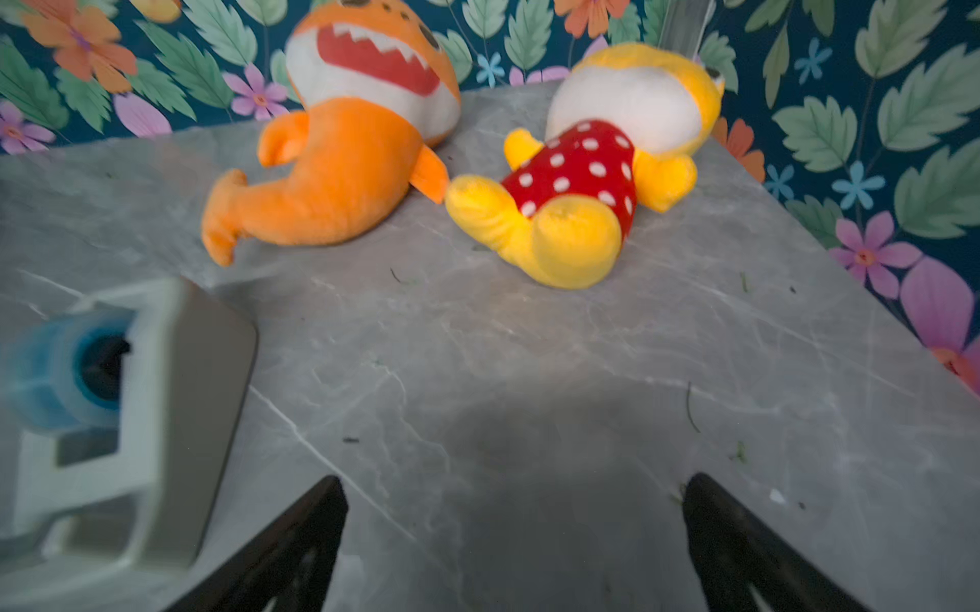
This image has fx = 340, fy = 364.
Estimate depth: the orange shark plush at (369, 67).
A) 2.304 metres
B) 0.491 metres
C) 1.064 metres
D) 0.227 metres
D
sideways offset the orange shark plush at (369, 67) vs gripper
A) 0.090 metres to the right
B) 0.090 metres to the left
B
in gripper-cam coordinates, is the orange shark plush at (369, 67) an up move or a down move?
A) down
B) up
B
